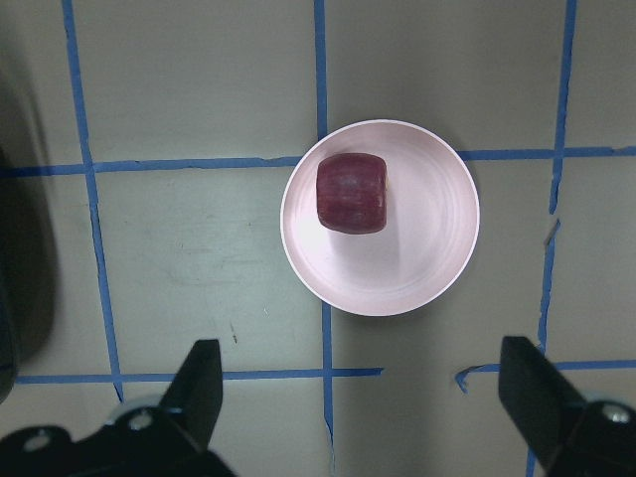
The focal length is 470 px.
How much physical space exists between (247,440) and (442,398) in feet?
0.758

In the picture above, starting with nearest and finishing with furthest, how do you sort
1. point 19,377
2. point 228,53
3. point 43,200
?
point 228,53 → point 43,200 → point 19,377

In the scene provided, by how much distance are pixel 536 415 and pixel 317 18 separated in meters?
0.417

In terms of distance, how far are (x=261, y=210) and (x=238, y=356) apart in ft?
0.552

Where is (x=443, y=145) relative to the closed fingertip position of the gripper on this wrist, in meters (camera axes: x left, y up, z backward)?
(-0.100, 0.125, -0.281)

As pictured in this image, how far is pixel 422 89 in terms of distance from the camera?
1.503 feet

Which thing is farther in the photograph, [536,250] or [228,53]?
[536,250]

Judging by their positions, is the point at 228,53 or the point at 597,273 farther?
the point at 597,273

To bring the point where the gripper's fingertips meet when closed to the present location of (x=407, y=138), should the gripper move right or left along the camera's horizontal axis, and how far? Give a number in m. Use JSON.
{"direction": "right", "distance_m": 0.068}

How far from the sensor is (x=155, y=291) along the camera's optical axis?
1.649 feet

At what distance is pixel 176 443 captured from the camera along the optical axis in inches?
3.54

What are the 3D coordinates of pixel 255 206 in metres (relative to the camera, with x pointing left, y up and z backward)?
(0.073, 0.032, -0.482)

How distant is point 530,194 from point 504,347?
382mm

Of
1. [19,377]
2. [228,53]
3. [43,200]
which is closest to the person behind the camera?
[228,53]

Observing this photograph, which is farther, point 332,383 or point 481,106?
point 332,383

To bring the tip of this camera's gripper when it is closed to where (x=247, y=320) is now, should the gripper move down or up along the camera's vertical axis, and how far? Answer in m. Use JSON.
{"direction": "down", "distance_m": 0.053}

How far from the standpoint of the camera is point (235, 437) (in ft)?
1.780

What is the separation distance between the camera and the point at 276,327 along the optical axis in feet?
1.680

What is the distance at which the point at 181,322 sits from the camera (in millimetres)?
510

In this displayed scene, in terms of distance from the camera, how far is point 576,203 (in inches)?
19.04

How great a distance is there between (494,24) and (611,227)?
24.3 centimetres

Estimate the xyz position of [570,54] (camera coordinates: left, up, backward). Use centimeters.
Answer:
(-23.8, 17.8, -45.2)

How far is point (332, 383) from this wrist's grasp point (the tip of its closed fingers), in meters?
0.390

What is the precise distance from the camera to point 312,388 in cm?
52.9

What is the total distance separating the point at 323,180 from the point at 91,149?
24.5 cm

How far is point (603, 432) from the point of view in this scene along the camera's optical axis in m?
0.092

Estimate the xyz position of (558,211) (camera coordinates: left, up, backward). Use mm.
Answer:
(-243, 27, -486)
